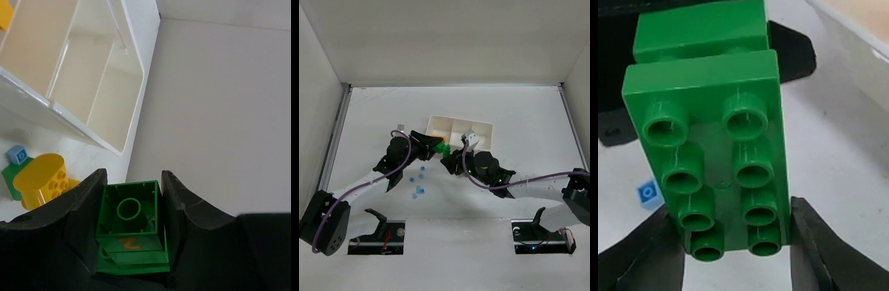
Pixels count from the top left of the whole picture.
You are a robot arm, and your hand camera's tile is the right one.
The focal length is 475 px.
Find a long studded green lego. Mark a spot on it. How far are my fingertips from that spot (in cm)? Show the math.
Where the fingertips would meet: pixel (738, 209), depth ≈ 14.9 cm
Long studded green lego: pixel (717, 145), depth ≈ 10.5 cm
Forward = object depth − fingertip depth = 10.5 − 14.9 = -4.4 cm
Right of the fingertips ≈ -0.3 cm
Down from the fingertips ≈ -2.0 cm
Straight-line distance = √(forward² + right² + down²) = √((-4.4)² + (-0.3)² + (-2.0)²) = 4.8 cm
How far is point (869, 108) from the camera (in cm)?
29.8
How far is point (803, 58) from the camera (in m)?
0.152
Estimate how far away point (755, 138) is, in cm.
9.9
